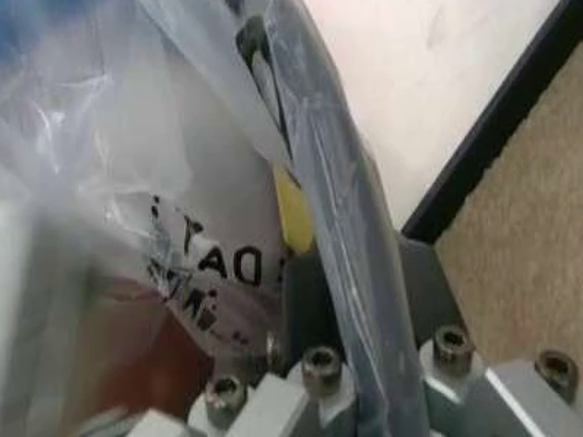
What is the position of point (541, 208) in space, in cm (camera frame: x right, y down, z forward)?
(26.1, -0.8, 49.0)

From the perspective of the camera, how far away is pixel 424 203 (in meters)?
0.537

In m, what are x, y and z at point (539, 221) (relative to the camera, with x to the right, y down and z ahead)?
(0.257, 0.002, 0.485)

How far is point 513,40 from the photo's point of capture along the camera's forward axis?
0.513 meters

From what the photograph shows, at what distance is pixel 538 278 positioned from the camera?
46.4cm

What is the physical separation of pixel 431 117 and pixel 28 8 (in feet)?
1.416

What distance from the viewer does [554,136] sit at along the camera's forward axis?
51.1 cm

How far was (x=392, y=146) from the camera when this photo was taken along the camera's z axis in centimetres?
50.0

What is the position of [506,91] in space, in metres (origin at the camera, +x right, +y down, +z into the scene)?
(0.240, -0.106, 0.526)

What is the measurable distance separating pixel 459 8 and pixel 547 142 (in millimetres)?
152

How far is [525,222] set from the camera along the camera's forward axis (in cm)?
49.7

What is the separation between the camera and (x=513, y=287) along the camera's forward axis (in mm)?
476

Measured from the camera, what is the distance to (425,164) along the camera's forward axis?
1.717 ft

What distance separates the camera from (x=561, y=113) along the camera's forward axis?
1.689ft

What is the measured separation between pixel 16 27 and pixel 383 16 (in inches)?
14.25
